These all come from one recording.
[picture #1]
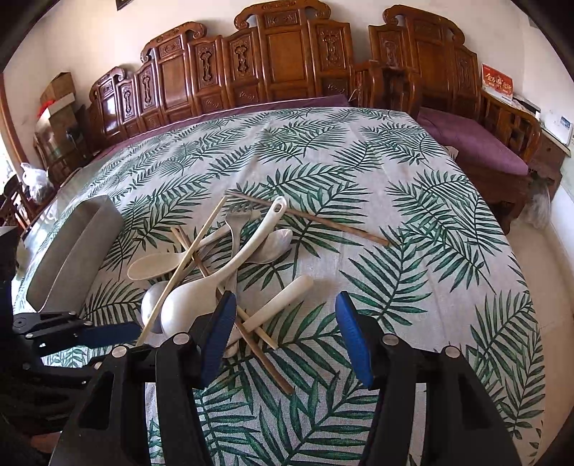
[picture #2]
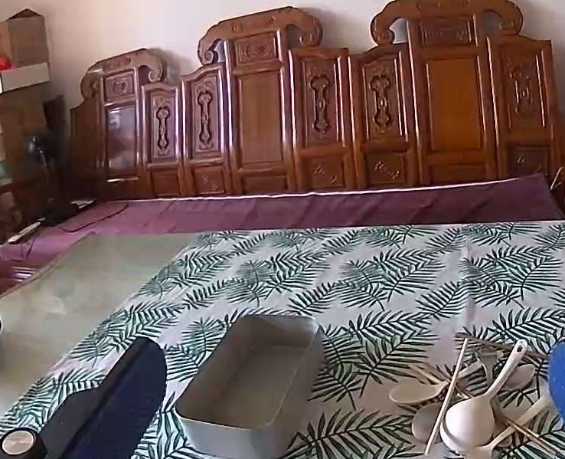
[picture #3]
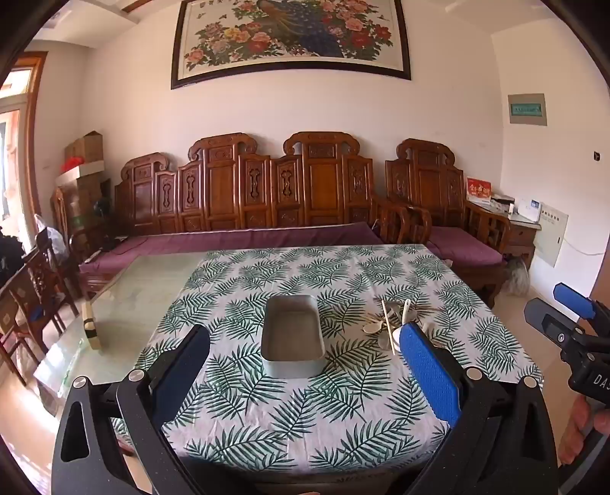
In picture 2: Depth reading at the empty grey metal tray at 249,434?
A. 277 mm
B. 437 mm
B
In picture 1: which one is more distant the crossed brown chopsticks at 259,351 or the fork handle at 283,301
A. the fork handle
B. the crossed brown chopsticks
A
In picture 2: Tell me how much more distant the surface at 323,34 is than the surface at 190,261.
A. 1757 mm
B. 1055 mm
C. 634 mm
C
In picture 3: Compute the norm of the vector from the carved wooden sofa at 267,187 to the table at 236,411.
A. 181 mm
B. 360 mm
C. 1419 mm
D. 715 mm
C
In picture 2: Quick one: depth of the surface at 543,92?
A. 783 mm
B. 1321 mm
B
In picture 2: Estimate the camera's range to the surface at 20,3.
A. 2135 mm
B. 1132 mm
A
